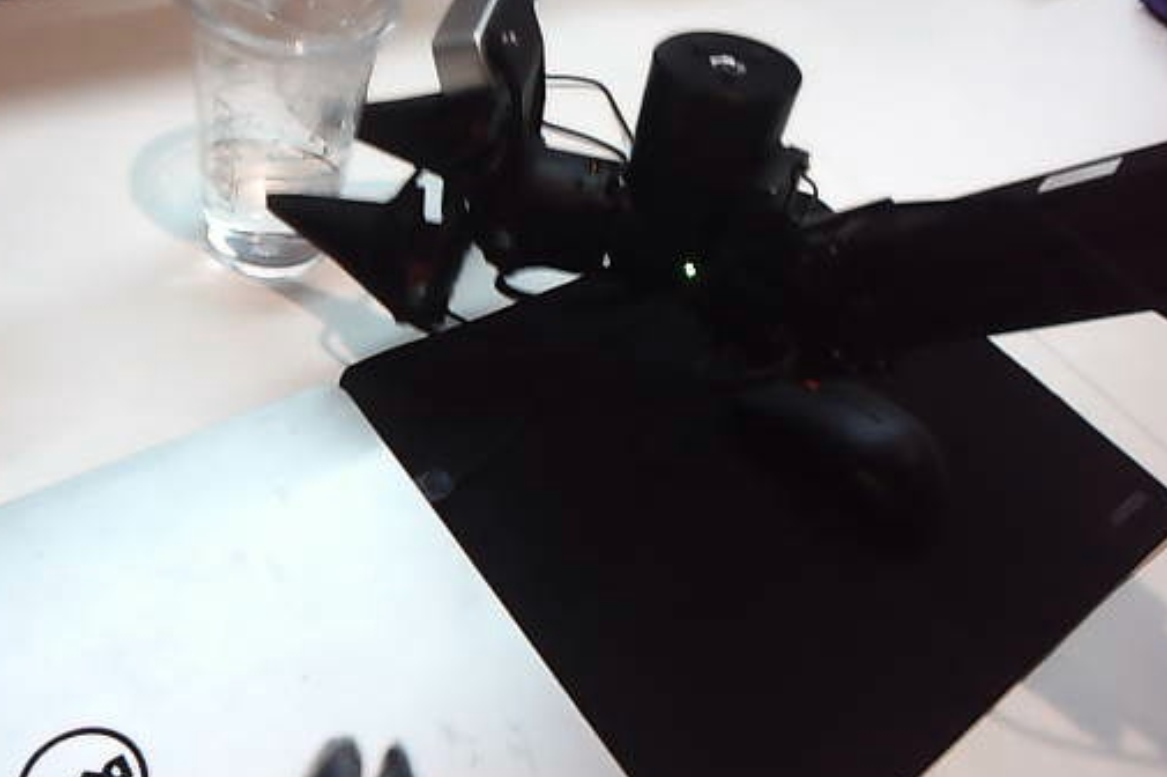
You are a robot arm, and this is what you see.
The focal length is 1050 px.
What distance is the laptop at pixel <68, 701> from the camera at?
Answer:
about 14.1 in
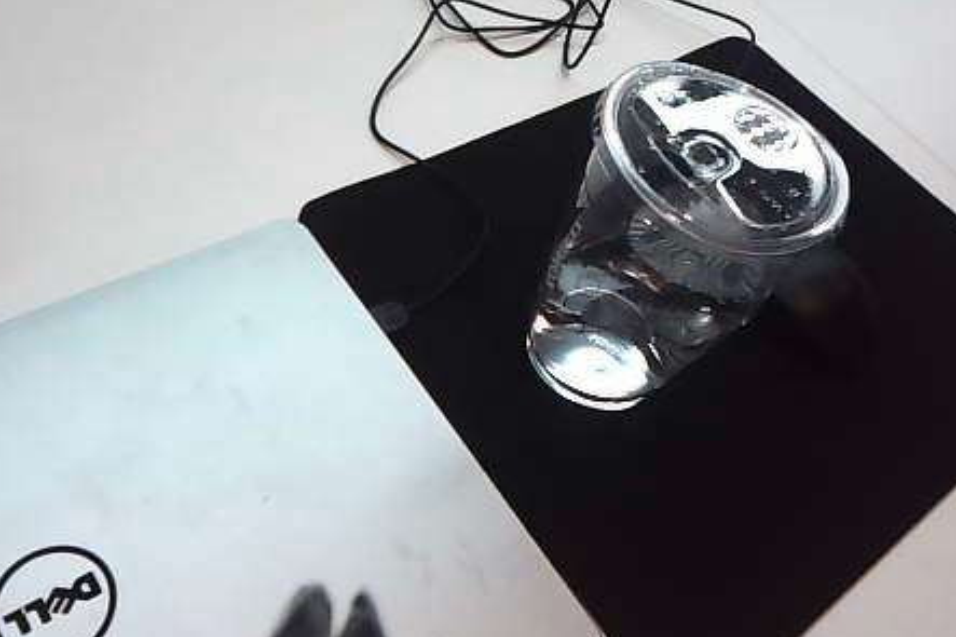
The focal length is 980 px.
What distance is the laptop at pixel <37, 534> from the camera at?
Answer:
about 13.7 in
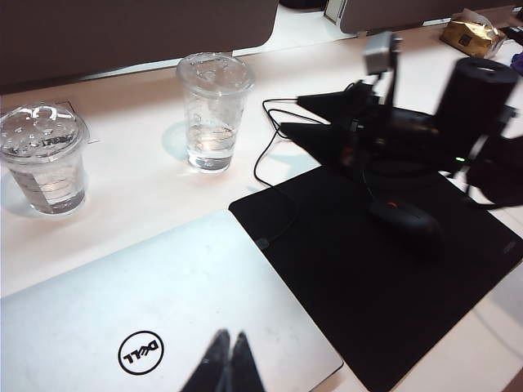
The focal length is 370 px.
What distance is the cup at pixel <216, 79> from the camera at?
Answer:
about 17.8 in
